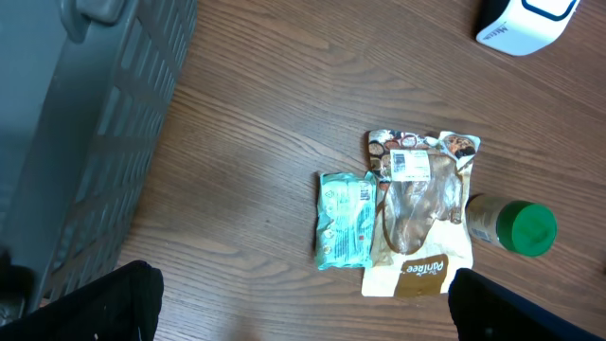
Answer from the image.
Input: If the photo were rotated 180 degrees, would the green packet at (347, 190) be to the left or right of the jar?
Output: right
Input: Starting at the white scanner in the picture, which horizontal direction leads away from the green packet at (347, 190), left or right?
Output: right
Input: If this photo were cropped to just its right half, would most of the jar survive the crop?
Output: yes
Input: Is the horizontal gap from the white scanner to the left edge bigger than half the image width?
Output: yes
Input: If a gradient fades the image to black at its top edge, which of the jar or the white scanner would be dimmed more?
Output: the white scanner
